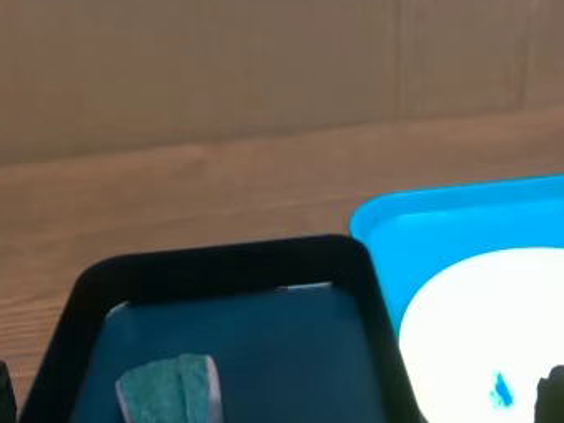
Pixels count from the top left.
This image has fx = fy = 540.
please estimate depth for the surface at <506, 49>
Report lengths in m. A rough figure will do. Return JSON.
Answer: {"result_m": 0.59}
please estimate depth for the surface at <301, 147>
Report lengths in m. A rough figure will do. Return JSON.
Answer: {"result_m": 0.59}
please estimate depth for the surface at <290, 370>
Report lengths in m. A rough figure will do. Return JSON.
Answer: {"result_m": 0.31}
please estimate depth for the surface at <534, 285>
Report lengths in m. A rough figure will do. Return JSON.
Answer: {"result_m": 0.34}
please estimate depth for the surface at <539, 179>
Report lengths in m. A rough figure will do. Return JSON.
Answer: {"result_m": 0.48}
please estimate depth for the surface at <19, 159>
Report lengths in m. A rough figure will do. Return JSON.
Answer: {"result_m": 0.63}
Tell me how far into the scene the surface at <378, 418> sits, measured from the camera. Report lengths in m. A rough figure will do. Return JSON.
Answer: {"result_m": 0.28}
